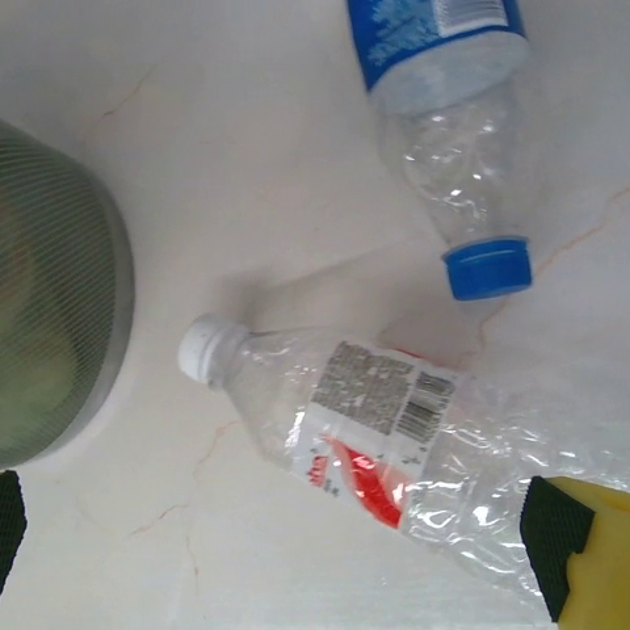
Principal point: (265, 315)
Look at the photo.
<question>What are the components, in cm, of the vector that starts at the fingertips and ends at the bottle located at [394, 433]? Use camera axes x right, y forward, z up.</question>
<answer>4.4, 8.6, -0.8</answer>
